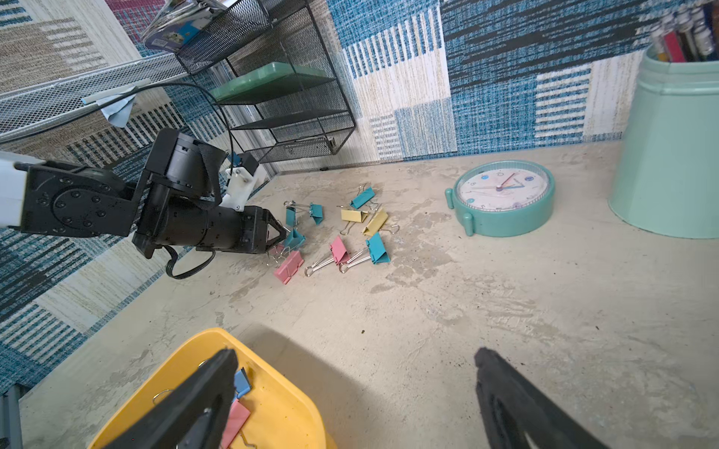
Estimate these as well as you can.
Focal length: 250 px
Which side of the round teal clock @ column 500, row 198, left or right in the camera view, faces away from the pink clip @ column 293, row 262?
Right
If every pixel's x is replaced by image width minus x, does the round teal clock @ column 500, row 198 then sit to the left or right of the teal clip @ column 378, row 253?
Left
